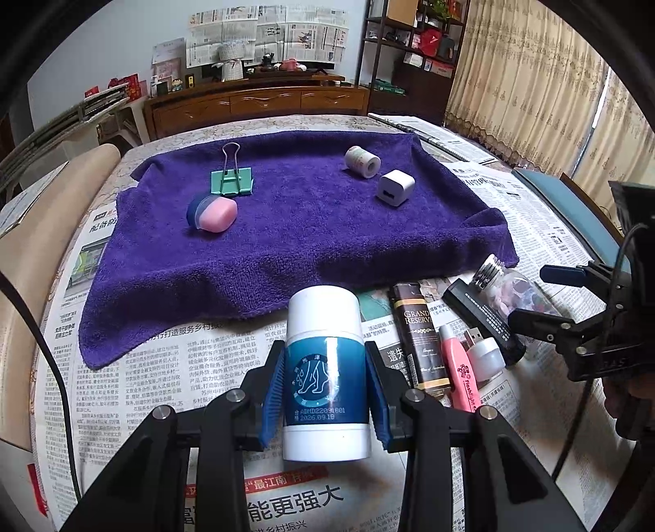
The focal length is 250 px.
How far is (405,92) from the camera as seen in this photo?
6.160 ft

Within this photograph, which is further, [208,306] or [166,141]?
[166,141]

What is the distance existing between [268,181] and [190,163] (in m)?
0.104

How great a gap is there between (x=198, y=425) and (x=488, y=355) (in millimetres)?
151

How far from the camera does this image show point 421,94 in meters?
1.874

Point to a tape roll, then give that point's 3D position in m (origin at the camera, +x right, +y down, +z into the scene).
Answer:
(362,162), at (0.041, -0.131, 0.244)

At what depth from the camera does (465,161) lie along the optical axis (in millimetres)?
371

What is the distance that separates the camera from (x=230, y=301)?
0.129m

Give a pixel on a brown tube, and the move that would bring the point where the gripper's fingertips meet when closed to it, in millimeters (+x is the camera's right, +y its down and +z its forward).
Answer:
(420, 340), offset (57, -2, 8)

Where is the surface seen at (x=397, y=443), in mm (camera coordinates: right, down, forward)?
(22, 47, 62)

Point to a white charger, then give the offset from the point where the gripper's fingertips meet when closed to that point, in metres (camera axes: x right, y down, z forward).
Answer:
(395, 188), offset (0.067, -0.125, 0.087)

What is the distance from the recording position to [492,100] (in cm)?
151.7

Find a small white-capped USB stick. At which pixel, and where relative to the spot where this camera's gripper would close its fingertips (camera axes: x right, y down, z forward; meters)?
(485,356), offset (0.097, 0.008, -0.006)

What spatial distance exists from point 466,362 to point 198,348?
0.526 ft

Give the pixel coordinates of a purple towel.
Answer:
[287, 246]

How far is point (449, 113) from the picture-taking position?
205.8cm

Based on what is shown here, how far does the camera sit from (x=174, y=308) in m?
0.130

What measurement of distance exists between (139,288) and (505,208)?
420 mm

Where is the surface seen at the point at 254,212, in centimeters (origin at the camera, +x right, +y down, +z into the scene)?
(-6.1, -6.3, 20.7)

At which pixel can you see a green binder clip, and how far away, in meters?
(231, 180), 0.217 meters

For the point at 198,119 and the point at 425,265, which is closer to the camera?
the point at 425,265

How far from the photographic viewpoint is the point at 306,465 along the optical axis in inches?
3.98

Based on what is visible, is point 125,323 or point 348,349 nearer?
point 348,349
